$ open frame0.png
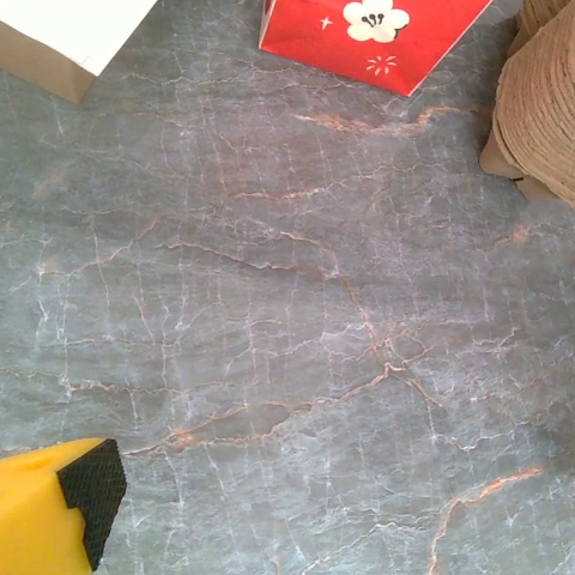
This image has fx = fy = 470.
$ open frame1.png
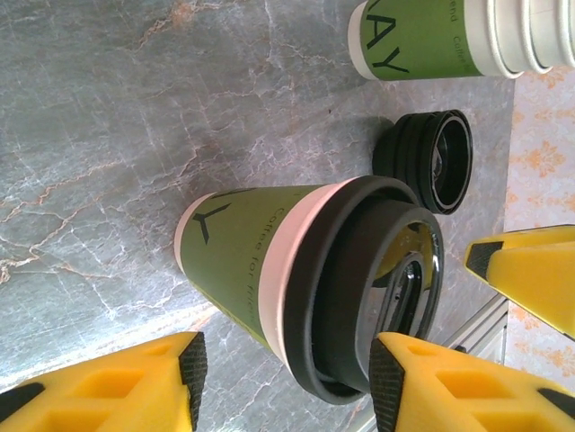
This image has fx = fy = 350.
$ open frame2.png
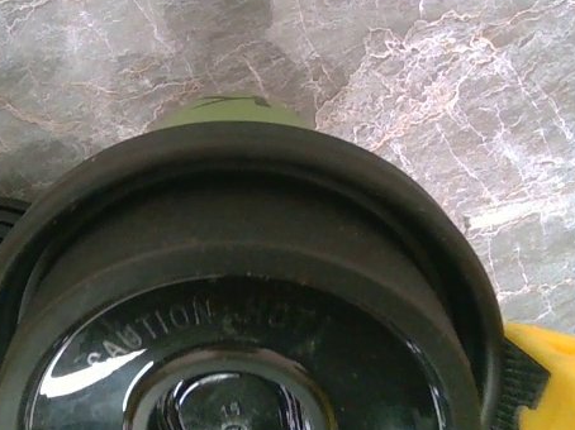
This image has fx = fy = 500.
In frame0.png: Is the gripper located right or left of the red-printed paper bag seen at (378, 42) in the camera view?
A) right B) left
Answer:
B) left
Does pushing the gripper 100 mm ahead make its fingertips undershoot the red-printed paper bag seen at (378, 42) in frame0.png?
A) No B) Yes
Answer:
B) Yes
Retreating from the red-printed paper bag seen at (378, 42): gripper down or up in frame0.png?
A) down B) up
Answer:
A) down
